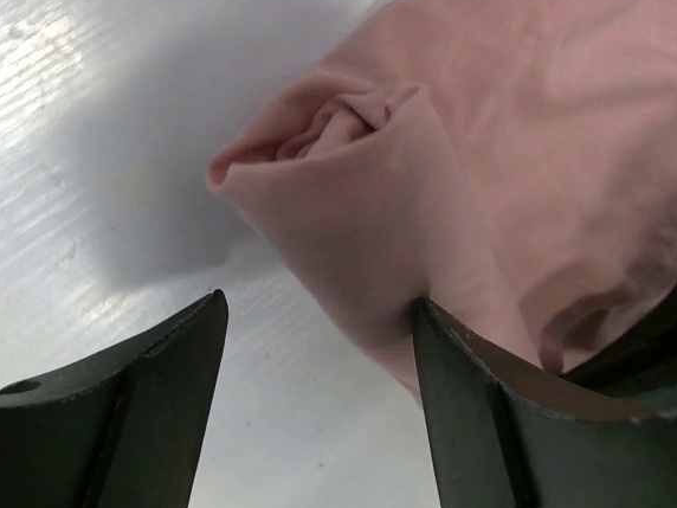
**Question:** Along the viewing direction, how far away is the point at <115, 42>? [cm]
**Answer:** ~12.6 centimeters

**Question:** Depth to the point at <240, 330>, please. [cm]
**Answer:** ~18.0 centimeters

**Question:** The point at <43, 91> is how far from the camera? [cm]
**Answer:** ~12.5 centimeters

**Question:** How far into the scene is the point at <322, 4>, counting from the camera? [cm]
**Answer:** ~14.1 centimeters

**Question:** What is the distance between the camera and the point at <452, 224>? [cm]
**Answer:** ~14.7 centimeters

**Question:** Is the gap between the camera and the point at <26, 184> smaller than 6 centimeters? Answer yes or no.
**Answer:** No

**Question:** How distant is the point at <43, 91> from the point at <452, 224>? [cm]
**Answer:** ~12.4 centimeters

